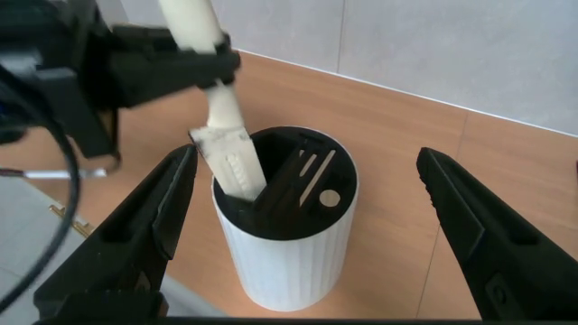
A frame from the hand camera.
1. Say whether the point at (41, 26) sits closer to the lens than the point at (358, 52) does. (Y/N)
Y
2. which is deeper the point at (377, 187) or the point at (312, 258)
point at (377, 187)
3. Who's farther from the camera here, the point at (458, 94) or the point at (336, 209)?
point at (458, 94)
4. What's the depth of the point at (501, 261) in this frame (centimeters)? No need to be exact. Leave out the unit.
8
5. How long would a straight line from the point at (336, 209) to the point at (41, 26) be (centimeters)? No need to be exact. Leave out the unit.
26
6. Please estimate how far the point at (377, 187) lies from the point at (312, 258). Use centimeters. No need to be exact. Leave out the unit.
28
